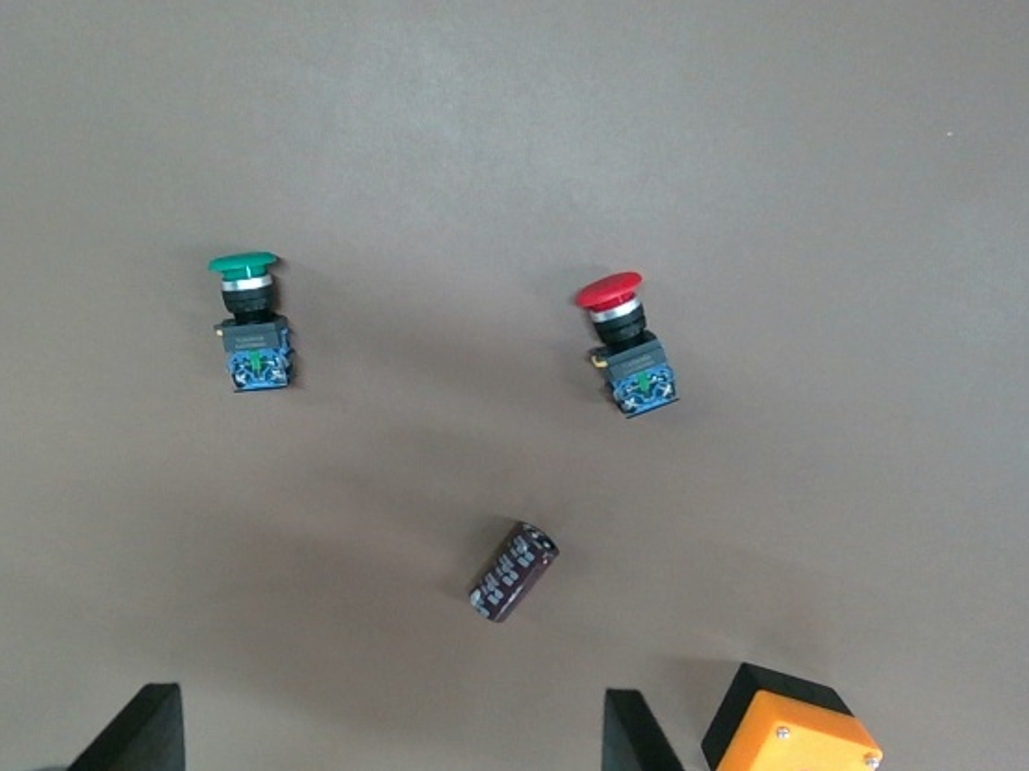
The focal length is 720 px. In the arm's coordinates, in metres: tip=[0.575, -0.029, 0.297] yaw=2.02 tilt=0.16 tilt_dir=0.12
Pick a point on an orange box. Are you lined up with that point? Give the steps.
Orange box: pixel (796, 758)
Spot straight below the gripper: (451, 412)
Gap right in the image ≈ 0.215 m
Gap up in the image ≈ -0.206 m
Image right, in the arm's axes = (cos(yaw), sin(yaw)) = (cos(2.02), sin(2.02)) = (-0.434, 0.901)
Image up, in the arm's axes = (-sin(yaw), cos(yaw)) = (-0.901, -0.434)
Move = gap right × image right + gap up × image up = 0.215 × (-0.434, 0.901) + (-0.206) × (-0.901, -0.434) = (0.092, 0.283) m
Target = tip + move = (0.575, -0.029) + (0.092, 0.283) = (0.667, 0.254) m
Distance to move = √(0.092² + 0.283²) = 0.298 m
Lined up (within 0.02 m)? 0.298 ≥ 0.02, so no
